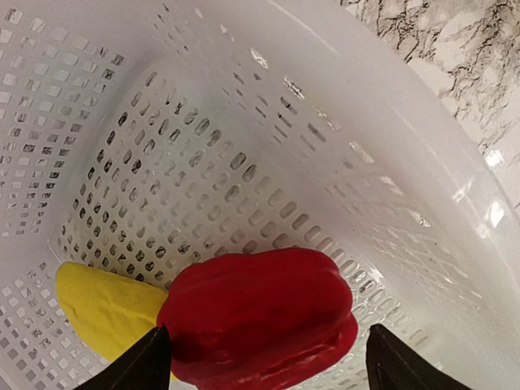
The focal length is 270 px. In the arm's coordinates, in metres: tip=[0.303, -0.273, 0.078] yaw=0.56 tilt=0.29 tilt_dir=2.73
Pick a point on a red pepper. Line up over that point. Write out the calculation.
Red pepper: pixel (262, 321)
Where the gripper would land: (271, 329)
Gap right in the image ≈ -0.003 m
Gap up in the image ≈ 0.002 m
Image right, in the arm's axes = (cos(yaw), sin(yaw)) = (cos(0.56), sin(0.56)) = (0.847, 0.531)
Image up, in the arm's axes = (-sin(yaw), cos(yaw)) = (-0.531, 0.847)
Move = gap right · image right + gap up · image up = -0.003 · (0.847, 0.531) + 0.002 · (-0.531, 0.847) = (-0.004, 0.000) m
Target = tip + move = (0.303, -0.273) + (-0.004, 0.000) = (0.299, -0.273) m
Distance to move = √((-0.004)² + 0.000²) = 0.004 m
Lined up to begin with (within 0.02 m)? 0.004 < 0.02, so yes
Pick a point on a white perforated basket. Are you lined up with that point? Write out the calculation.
White perforated basket: pixel (179, 133)
Where the gripper would land: (271, 329)
Gap right in the image ≈ -0.062 m
Gap up in the image ≈ 0.080 m
Image right, in the arm's axes = (cos(yaw), sin(yaw)) = (cos(0.56), sin(0.56)) = (0.847, 0.531)
Image up, in the arm's axes = (-sin(yaw), cos(yaw)) = (-0.531, 0.847)
Move = gap right · image right + gap up · image up = -0.062 · (0.847, 0.531) + 0.080 · (-0.531, 0.847) = (-0.095, 0.035) m
Target = tip + move = (0.303, -0.273) + (-0.095, 0.035) = (0.208, -0.238) m
Distance to move = √((-0.095)² + 0.035²) = 0.101 m
Lined up (within 0.02 m)? 0.101 ≥ 0.02, so no
